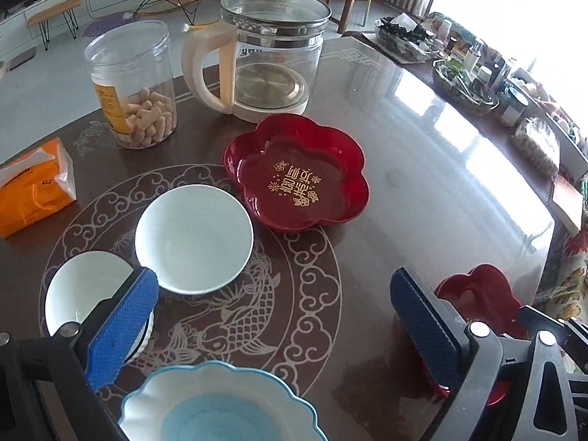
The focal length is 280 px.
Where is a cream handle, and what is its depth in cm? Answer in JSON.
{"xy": [218, 36], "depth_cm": 30.3}
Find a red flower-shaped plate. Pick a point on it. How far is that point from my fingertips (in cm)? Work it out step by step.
Where the fingertips would meet: at (272, 262), depth ≈ 13.1 cm
Red flower-shaped plate: at (297, 172), depth ≈ 37.0 cm
Forward = object depth - fingertip depth = 37.0 - 13.1 = 23.9 cm
Right of the fingertips ≈ 3.2 cm
Down from the fingertips ≈ -5.6 cm
Distance = √(forward² + right² + down²) = √(23.9² + 3.2² + (-5.6)²) = 24.8 cm
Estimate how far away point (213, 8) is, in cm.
186.8
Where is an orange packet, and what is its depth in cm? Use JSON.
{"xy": [33, 186], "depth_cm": 26.2}
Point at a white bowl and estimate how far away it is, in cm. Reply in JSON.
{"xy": [193, 236], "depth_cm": 28.4}
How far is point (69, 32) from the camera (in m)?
1.66
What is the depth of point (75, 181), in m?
0.33
